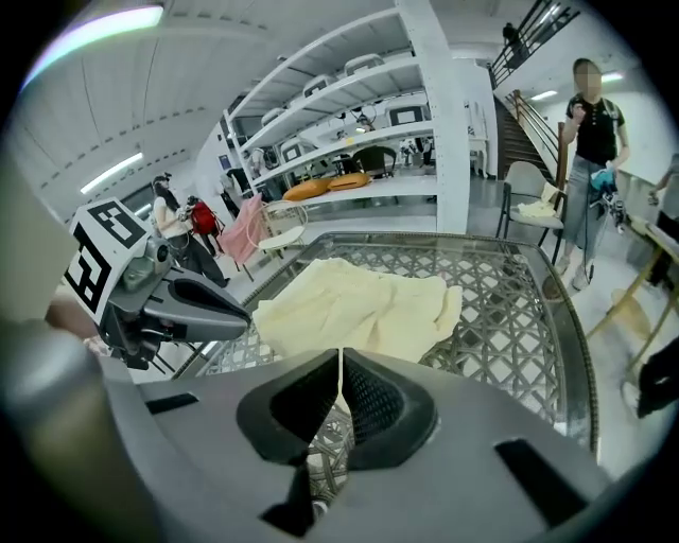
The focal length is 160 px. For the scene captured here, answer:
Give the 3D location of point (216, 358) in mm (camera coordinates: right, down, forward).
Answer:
(-241, 171, 241)

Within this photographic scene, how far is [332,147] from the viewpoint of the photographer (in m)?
1.047

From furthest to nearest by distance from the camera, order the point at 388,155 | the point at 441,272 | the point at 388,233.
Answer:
the point at 388,155, the point at 388,233, the point at 441,272

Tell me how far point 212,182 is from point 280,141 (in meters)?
3.225

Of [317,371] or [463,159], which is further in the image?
[463,159]

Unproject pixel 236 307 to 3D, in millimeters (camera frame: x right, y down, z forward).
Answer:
(-119, 41, 159)

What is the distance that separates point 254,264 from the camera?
2.163 m

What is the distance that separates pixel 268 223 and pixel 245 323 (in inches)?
81.45

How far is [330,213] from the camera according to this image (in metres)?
2.178

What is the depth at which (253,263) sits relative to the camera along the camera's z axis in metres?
2.185

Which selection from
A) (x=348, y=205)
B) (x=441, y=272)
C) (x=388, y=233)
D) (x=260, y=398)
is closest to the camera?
(x=260, y=398)

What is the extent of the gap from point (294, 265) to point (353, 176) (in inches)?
47.14

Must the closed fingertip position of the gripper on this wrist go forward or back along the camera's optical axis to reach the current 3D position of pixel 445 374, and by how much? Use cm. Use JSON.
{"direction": "back", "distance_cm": 4.9}

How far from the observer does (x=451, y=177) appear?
102.5 centimetres

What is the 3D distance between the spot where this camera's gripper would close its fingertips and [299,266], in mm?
355

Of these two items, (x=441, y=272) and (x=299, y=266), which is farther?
(x=299, y=266)

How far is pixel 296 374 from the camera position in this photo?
0.065 metres

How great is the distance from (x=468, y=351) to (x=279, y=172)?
5.945 feet

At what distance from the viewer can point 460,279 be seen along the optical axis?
0.254 m

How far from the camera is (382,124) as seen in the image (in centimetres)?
127.6

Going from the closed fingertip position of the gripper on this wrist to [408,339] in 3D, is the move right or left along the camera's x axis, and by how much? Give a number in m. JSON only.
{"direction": "right", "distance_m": 0.087}

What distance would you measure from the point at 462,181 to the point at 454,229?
1.424 feet

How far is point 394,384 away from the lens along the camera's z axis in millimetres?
57

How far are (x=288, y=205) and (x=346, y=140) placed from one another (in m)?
0.867

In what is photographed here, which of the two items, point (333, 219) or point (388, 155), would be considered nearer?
point (388, 155)

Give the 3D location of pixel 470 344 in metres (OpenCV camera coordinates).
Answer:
(0.168, 0.095, 0.164)

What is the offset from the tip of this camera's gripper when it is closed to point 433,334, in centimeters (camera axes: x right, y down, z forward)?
(11.5, 2.2, 6.0)
